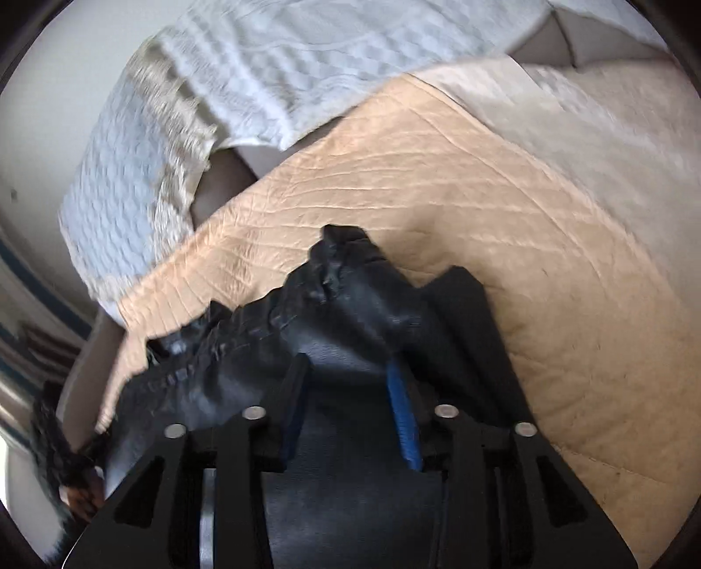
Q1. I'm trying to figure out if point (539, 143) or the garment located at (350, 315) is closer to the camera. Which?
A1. It's the garment located at (350, 315).

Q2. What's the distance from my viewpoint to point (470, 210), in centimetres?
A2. The camera is 16.6 centimetres from point (470, 210).

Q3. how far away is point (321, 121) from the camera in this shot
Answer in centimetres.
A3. Roughly 34.8 centimetres.

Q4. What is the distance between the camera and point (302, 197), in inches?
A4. Around 13.6 inches.

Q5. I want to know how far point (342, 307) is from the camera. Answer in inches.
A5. Point (342, 307) sits about 5.6 inches away.

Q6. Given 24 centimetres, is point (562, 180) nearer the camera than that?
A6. yes

